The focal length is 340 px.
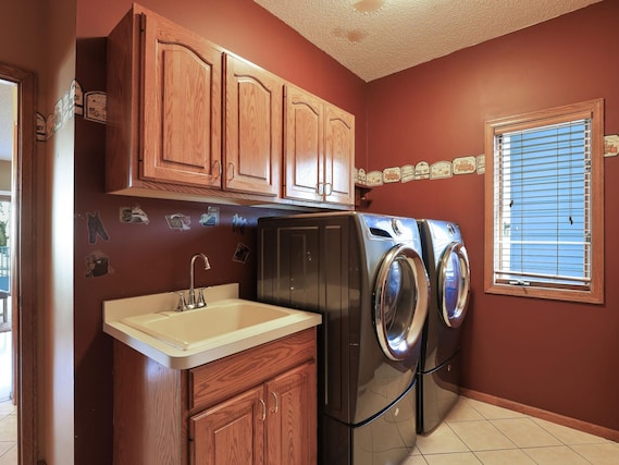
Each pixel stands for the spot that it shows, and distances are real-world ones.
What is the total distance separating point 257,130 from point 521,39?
2049 millimetres

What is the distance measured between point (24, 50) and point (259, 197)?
1263 millimetres

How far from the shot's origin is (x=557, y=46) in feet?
7.35

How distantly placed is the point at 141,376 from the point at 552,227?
2551 mm

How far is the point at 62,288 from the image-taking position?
1411mm

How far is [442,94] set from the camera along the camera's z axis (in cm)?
269

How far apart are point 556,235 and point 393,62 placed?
5.83 ft

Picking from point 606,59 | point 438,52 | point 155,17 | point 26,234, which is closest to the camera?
point 155,17

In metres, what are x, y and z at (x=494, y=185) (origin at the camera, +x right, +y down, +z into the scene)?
(1.33, -0.34, 2.45)

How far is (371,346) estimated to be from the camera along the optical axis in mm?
1508

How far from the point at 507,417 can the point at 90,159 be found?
112 inches

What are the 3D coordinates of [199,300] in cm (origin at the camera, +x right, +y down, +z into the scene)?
(-56, 34, 170)

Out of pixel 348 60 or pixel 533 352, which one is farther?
pixel 348 60

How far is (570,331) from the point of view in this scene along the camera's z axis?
2175 millimetres

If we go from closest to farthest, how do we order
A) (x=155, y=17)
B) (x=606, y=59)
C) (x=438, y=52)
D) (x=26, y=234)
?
(x=155, y=17) → (x=26, y=234) → (x=606, y=59) → (x=438, y=52)

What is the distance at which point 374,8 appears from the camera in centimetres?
210

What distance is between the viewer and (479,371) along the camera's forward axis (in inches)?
98.4

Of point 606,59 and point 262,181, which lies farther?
point 606,59

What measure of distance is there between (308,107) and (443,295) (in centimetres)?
138

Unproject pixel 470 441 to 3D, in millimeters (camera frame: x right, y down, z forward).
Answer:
(953, 1238, 2017)

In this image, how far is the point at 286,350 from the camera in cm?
139

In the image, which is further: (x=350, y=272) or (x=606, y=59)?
(x=606, y=59)

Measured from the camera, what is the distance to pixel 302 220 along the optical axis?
1688 millimetres
